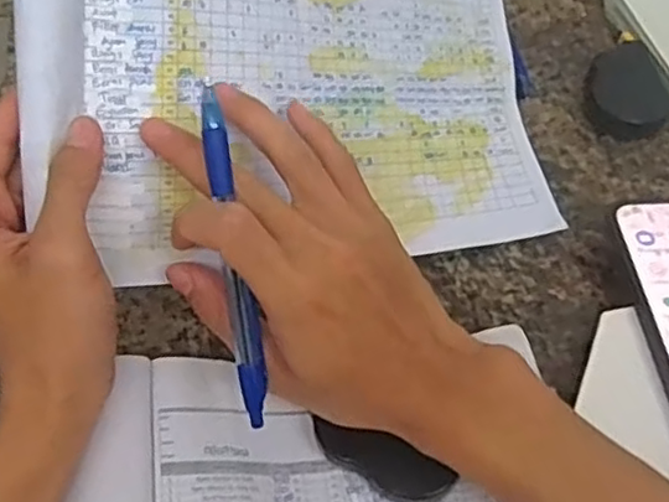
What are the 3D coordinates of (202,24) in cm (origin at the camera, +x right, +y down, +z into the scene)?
(-6.1, -10.4, 33.3)

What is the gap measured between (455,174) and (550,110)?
0.103 meters

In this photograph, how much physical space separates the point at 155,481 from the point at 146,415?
0.098 ft

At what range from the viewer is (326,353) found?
0.320m

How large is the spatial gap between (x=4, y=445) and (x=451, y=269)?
0.255 metres

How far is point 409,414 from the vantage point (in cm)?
34.2

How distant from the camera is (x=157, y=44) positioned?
0.322 meters

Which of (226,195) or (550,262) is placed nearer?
(226,195)

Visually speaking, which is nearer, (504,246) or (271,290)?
(271,290)

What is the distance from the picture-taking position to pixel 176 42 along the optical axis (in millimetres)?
327

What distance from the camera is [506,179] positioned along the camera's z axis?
0.468 meters

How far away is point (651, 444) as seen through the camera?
1.264 ft

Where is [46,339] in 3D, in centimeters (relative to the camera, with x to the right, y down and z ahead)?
(-11.3, 3.4, 28.9)

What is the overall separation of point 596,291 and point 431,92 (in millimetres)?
142

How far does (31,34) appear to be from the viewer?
287 mm

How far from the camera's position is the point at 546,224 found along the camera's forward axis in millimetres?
464

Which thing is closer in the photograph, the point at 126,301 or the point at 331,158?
the point at 331,158

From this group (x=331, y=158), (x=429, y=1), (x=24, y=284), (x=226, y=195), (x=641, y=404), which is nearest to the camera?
(x=24, y=284)

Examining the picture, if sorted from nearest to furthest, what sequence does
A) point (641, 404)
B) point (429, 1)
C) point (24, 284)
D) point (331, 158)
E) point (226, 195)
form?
1. point (24, 284)
2. point (226, 195)
3. point (331, 158)
4. point (641, 404)
5. point (429, 1)

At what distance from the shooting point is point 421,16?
44.1 cm

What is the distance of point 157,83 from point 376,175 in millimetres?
142

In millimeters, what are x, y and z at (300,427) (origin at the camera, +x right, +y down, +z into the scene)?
(-18, 85, 384)

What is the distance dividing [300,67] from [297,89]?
1.2 cm
